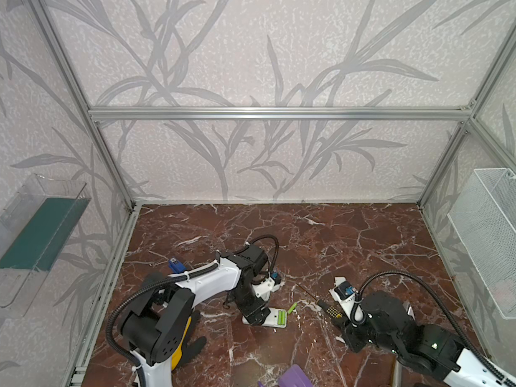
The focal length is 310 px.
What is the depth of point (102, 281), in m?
1.079
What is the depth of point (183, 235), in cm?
114.8
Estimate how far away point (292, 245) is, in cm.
111.7
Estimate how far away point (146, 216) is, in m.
1.214
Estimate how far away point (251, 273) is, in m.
0.734
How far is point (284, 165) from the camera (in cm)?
116.4
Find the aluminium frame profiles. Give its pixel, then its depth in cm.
(136, 205), 127.9 cm
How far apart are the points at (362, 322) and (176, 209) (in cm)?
85.5
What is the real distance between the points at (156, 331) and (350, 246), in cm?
79.7
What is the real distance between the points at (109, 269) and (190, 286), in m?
0.711
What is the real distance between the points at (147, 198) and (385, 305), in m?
1.044
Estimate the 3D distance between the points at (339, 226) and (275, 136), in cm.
41.3
